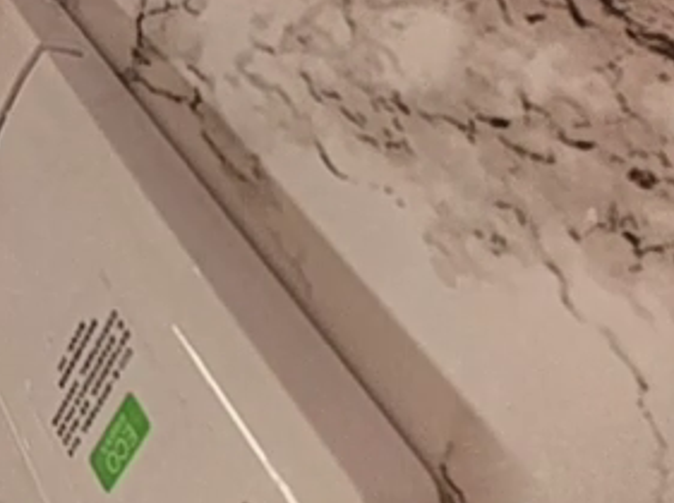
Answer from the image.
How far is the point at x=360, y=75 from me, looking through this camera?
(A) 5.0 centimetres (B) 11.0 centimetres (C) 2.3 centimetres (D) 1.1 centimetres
B
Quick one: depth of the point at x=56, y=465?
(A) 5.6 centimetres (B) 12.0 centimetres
B
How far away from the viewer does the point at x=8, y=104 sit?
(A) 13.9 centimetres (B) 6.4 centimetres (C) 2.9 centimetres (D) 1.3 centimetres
A
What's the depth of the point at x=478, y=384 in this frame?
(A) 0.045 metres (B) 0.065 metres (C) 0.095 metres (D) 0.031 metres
C
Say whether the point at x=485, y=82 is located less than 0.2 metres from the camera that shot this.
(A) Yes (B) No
A
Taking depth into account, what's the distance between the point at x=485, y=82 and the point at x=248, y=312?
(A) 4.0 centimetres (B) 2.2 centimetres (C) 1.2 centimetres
A
